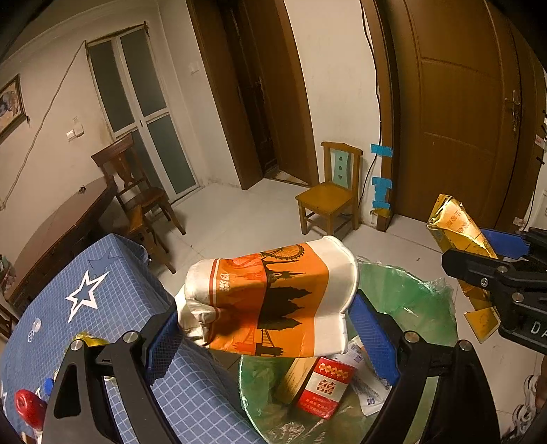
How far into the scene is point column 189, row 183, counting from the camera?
222.3 centimeters

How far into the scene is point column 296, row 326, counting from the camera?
9.3 centimeters

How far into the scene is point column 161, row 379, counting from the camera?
16.4 centimeters

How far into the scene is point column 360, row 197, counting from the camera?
117.6 centimeters

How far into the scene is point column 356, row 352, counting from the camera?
24.6 centimeters

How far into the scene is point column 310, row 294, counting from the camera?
9.2 centimeters

